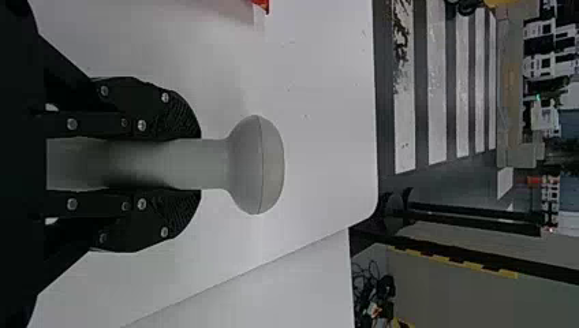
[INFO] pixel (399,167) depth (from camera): 236 cm
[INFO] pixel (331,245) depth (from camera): 51 cm
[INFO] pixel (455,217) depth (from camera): 193 cm
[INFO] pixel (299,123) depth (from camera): 39 cm
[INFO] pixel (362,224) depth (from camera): 196 cm
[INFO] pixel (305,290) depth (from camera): 46 cm
